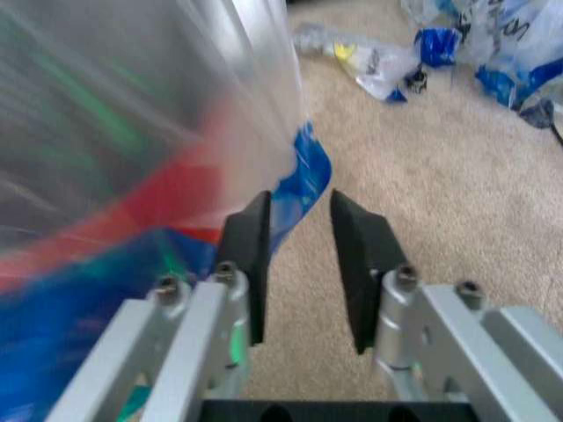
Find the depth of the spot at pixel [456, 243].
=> about 452 millimeters
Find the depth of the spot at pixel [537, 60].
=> about 564 millimeters
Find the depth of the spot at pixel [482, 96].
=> about 655 millimeters
